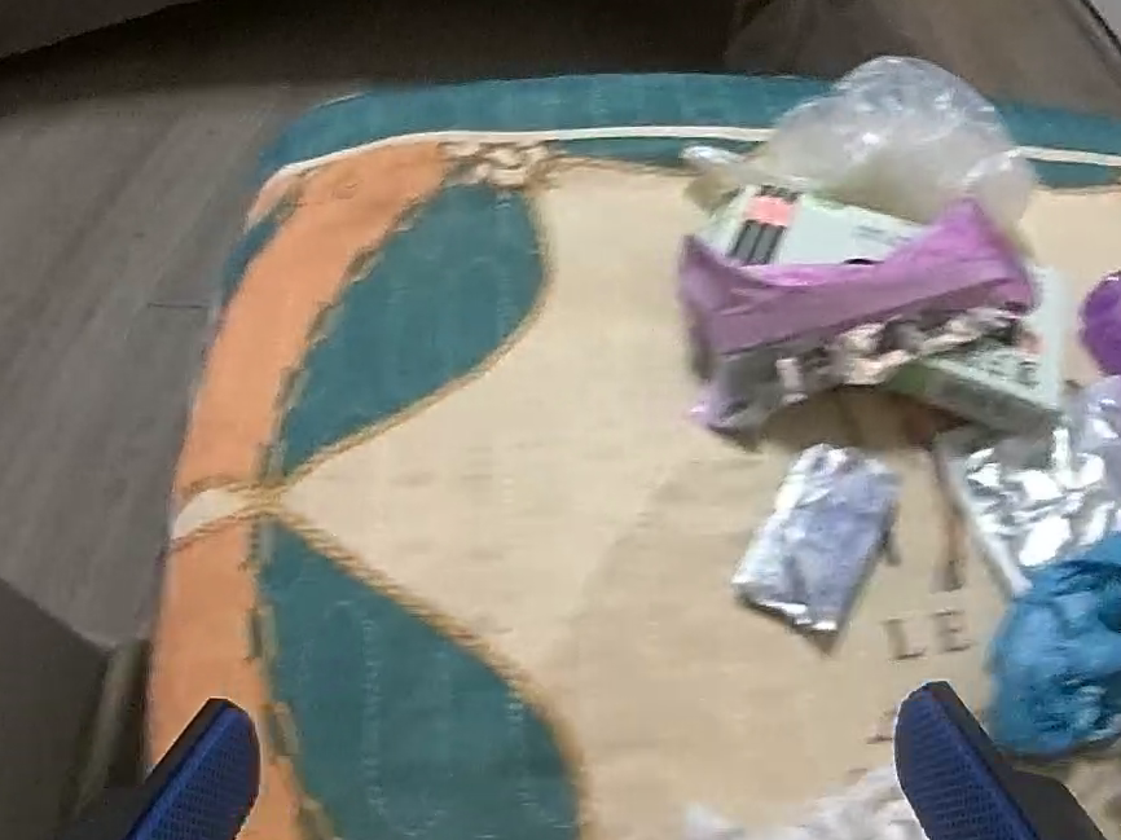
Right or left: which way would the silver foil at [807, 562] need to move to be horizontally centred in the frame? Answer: Left
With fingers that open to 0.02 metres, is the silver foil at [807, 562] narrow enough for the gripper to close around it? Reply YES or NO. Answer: NO
